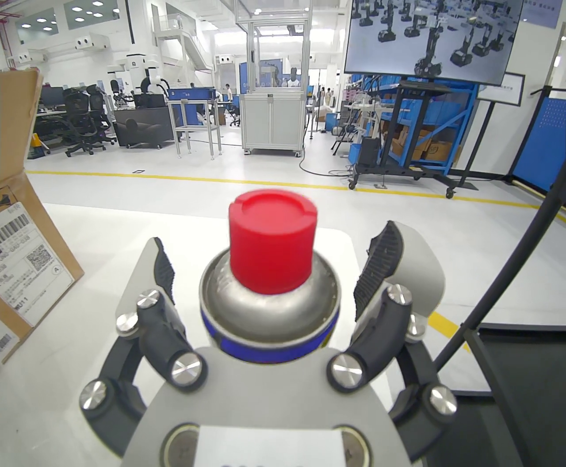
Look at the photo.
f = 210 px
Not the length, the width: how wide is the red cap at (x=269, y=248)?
2.9 cm
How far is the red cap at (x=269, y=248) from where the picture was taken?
6.6 cm
